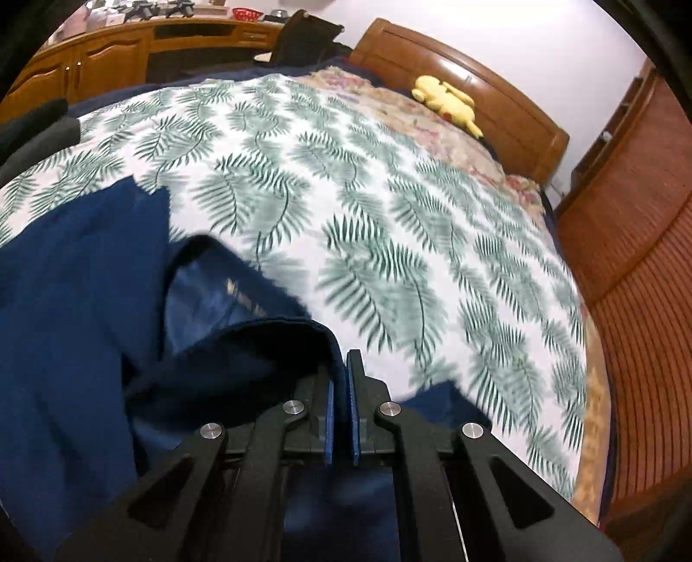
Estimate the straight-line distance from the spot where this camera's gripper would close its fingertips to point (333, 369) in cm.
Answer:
3.2

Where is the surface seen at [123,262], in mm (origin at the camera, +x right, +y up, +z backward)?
(-172, 19, -162)

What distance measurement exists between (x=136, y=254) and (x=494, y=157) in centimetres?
154.2

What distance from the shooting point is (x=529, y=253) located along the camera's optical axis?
1.603ft

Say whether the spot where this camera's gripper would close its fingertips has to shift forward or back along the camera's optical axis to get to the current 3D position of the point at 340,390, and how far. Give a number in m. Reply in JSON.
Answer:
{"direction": "back", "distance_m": 0.037}

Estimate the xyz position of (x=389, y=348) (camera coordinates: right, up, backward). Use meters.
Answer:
(0.051, -0.062, -0.259)

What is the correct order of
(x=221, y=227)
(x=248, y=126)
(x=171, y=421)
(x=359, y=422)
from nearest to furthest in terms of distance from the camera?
(x=359, y=422)
(x=171, y=421)
(x=221, y=227)
(x=248, y=126)

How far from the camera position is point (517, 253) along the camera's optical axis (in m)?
0.48

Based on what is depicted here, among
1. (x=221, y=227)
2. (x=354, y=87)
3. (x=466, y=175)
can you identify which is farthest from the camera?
(x=354, y=87)

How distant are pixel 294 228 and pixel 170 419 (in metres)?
0.25

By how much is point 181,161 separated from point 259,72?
78.9cm

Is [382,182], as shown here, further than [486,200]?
No

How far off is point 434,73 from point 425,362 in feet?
5.55

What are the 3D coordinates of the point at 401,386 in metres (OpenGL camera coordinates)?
(0.059, -0.095, -0.236)

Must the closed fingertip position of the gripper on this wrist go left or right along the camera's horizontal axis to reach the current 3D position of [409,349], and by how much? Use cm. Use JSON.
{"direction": "right", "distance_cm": 7.3}

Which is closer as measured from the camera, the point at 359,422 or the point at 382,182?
the point at 359,422

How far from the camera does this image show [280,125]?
0.48m

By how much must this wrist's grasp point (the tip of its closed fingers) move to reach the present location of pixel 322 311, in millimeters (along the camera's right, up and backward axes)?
(-17, 12, -130)

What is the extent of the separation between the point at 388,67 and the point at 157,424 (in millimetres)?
1851

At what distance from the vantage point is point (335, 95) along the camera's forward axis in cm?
82.7

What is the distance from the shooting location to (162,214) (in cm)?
21.1

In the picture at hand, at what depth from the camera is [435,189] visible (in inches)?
20.53

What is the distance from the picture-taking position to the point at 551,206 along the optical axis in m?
1.02

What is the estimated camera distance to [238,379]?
0.12 meters

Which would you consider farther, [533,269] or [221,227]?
[533,269]

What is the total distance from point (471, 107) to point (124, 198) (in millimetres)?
1621

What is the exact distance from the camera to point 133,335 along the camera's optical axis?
0.14 m
